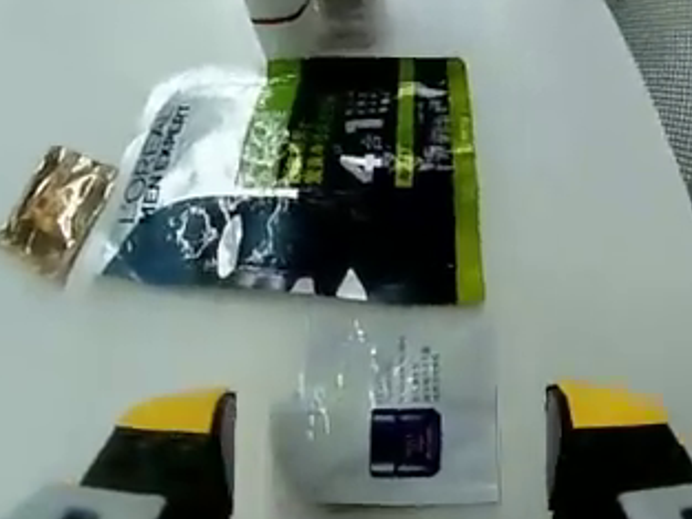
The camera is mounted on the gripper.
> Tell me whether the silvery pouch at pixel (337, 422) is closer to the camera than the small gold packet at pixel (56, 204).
yes
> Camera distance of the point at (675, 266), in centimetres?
14.7 centimetres
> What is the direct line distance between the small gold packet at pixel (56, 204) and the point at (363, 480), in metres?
0.182 metres
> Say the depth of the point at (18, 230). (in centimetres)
19.2 centimetres
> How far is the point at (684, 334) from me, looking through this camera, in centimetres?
13.7 centimetres
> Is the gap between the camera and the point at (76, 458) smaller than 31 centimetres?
yes
